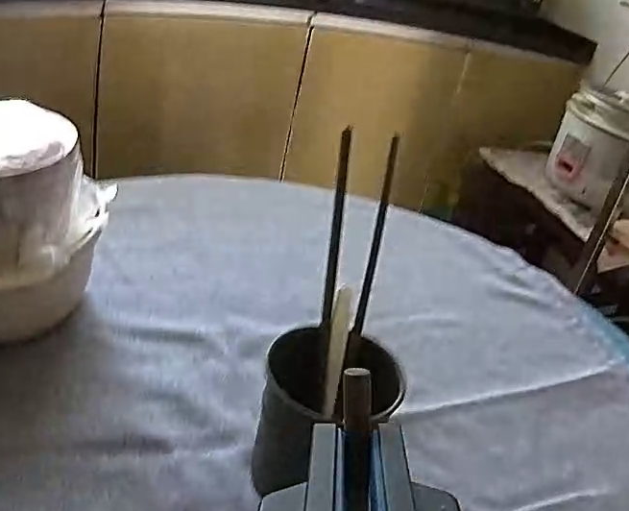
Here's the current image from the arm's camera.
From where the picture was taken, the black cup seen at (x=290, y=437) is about 315 millimetres away.
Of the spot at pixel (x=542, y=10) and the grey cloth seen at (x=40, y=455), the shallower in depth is the grey cloth seen at (x=40, y=455).
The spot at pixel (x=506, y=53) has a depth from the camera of 1379 millimetres.
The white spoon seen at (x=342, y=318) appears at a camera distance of 355 millimetres.
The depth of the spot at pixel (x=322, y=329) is 357 millimetres.
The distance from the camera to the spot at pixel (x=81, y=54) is 1003 millimetres.
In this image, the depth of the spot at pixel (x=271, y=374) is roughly 316 millimetres.
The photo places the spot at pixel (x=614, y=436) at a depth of 460 millimetres.
